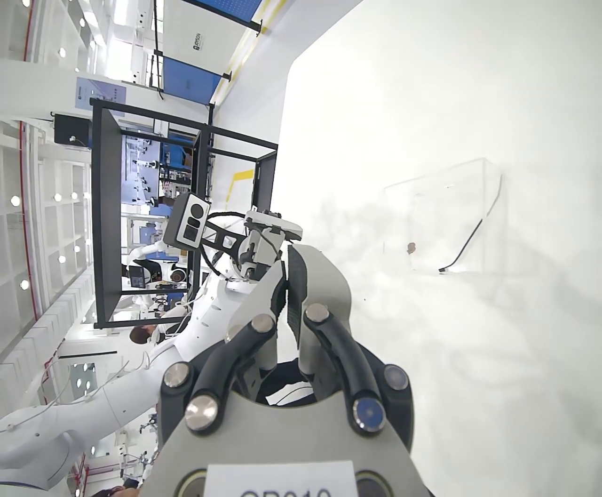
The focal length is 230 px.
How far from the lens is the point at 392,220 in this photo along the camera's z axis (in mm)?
284

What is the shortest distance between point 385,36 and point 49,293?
19.251 ft

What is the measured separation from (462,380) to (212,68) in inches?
155.97

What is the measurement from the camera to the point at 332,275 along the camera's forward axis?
3.71 inches

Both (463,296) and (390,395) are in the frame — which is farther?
(463,296)

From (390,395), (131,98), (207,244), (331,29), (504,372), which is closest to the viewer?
(390,395)

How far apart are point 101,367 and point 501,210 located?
588.8 centimetres

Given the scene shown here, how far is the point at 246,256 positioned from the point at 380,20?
39.0 centimetres

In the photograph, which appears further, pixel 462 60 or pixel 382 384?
pixel 462 60

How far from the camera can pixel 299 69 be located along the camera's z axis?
0.510 metres

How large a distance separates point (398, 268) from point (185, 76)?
4116 millimetres

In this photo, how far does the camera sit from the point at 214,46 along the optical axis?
8.517 ft

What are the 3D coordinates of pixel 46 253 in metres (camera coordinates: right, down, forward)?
(-4.334, 0.065, 3.645)

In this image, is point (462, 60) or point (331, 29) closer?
point (462, 60)

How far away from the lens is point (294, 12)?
1.784 metres

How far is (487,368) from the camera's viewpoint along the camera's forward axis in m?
0.190

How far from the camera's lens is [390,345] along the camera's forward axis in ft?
0.920

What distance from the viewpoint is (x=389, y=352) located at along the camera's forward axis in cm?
28.1

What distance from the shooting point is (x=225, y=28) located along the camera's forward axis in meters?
2.339

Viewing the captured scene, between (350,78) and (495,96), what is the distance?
24.1cm

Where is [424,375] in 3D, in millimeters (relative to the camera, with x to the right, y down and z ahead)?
(139, 136, 240)

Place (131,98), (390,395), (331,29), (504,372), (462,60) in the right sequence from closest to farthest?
(390,395)
(504,372)
(462,60)
(331,29)
(131,98)

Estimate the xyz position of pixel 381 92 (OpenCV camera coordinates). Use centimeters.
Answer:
(11.9, -21.8, 30.0)
